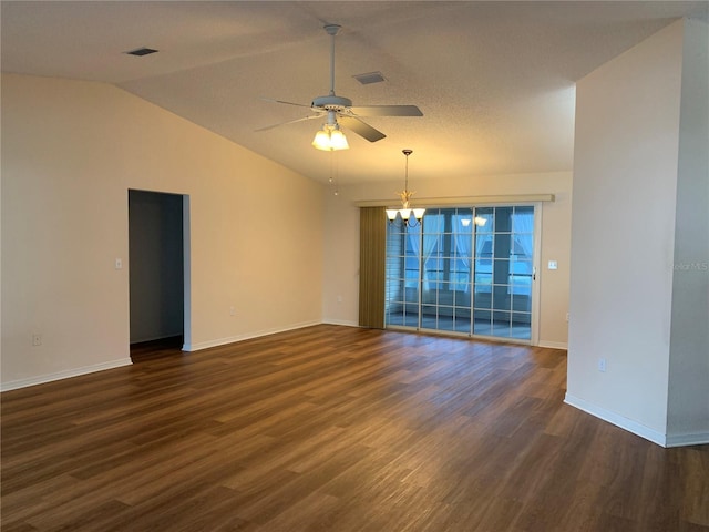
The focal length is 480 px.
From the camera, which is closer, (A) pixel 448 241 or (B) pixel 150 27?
(B) pixel 150 27

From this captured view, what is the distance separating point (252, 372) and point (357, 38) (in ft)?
12.4

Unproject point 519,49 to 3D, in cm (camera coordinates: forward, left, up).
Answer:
(392, -135, 177)

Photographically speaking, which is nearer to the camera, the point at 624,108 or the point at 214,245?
the point at 624,108

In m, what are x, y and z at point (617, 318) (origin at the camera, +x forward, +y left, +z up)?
(4.04, -2.22, -0.44)

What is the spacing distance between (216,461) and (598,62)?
4.43m

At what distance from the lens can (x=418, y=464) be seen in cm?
329

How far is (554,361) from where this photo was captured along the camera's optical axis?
6.36 m

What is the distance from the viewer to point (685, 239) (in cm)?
356

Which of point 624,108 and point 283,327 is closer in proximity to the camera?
point 624,108

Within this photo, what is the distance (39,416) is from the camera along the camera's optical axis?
4.15 m

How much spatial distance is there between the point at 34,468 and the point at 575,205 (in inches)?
191

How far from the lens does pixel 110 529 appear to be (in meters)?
2.51

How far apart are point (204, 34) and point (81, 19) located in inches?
34.7

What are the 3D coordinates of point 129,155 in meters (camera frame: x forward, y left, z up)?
(5.90, 2.78, 1.36)

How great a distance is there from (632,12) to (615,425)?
10.5ft

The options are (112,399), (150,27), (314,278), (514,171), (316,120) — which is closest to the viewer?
(150,27)

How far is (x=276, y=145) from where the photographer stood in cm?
718

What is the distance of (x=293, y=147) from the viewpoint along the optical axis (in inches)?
283

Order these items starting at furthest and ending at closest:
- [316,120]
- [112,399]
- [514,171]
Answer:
[514,171] > [316,120] > [112,399]

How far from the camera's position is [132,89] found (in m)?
5.70

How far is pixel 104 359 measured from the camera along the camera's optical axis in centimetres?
573

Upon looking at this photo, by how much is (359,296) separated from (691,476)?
20.7 feet
